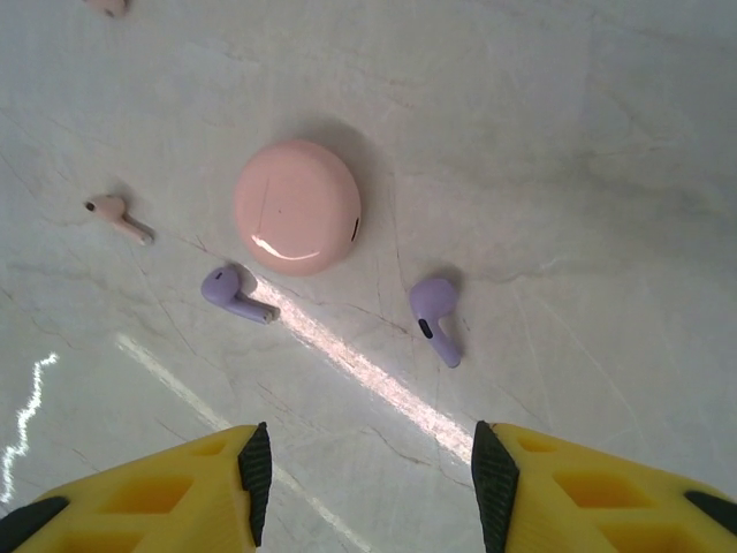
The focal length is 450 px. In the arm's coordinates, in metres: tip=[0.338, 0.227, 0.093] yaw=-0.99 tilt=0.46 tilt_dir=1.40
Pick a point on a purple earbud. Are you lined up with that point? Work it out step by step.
Purple earbud: at (433, 296)
Where the gripper would land: (437, 349)
Error right in the picture ≈ -0.002 m
Error up in the picture ≈ 0.018 m
Picture right, in the arm's axes = (cos(yaw), sin(yaw)) = (cos(-0.99), sin(-0.99)) = (0.549, -0.836)
Picture up, in the arm's axes = (-sin(yaw), cos(yaw)) = (0.836, 0.549)
Move = error right * picture right + error up * picture up = -0.002 * (0.549, -0.836) + 0.018 * (0.836, 0.549) = (0.014, 0.012) m
Target = tip + move = (0.338, 0.227) + (0.014, 0.012) = (0.352, 0.239) m
Distance to move = sqrt(0.014^2 + 0.012^2) = 0.018 m
Lined up (within 0.02 m)? 0.018 < 0.02, so yes
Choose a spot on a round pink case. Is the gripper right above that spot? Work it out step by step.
Round pink case: at (297, 201)
Where the gripper would land: (437, 349)
Error right in the picture ≈ -0.047 m
Error up in the picture ≈ 0.051 m
Picture right, in the arm's axes = (cos(yaw), sin(yaw)) = (cos(-0.99), sin(-0.99)) = (0.549, -0.836)
Picture up, in the arm's axes = (-sin(yaw), cos(yaw)) = (0.836, 0.549)
Move = error right * picture right + error up * picture up = -0.047 * (0.549, -0.836) + 0.051 * (0.836, 0.549) = (0.017, 0.067) m
Target = tip + move = (0.338, 0.227) + (0.017, 0.067) = (0.355, 0.294) m
Distance to move = sqrt(0.017^2 + 0.067^2) = 0.069 m
Lined up (within 0.02 m)? 0.069 >= 0.02, so no
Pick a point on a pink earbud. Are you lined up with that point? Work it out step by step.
Pink earbud: at (108, 207)
Where the gripper would land: (437, 349)
Error right in the picture ≈ -0.150 m
Error up in the picture ≈ 0.050 m
Picture right, in the arm's axes = (cos(yaw), sin(yaw)) = (cos(-0.99), sin(-0.99)) = (0.549, -0.836)
Picture up, in the arm's axes = (-sin(yaw), cos(yaw)) = (0.836, 0.549)
Move = error right * picture right + error up * picture up = -0.150 * (0.549, -0.836) + 0.050 * (0.836, 0.549) = (-0.041, 0.153) m
Target = tip + move = (0.338, 0.227) + (-0.041, 0.153) = (0.297, 0.380) m
Distance to move = sqrt((-0.041)^2 + 0.153^2) = 0.158 m
Lined up (within 0.02 m)? 0.158 >= 0.02, so no
